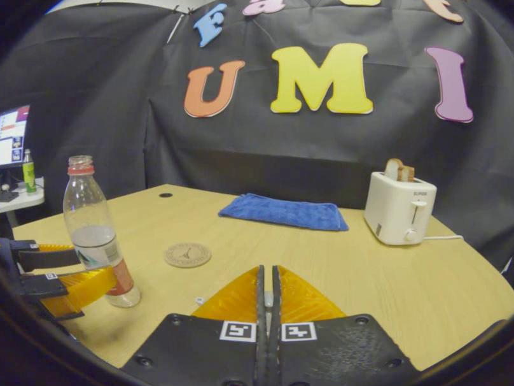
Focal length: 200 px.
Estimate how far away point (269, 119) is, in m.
0.708
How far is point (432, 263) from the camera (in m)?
0.282
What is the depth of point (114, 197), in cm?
86.0
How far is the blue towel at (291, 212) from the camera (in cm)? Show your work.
Actual span ≈ 34.8 cm
Edge pixels: (228, 205), (344, 219)
Apparent span = √((344 - 228)² + (219 - 205)²) = 117 px
Distance from the camera = focal length × actual span / apparent span = 200 × 34.8 / 117 = 59.5 cm
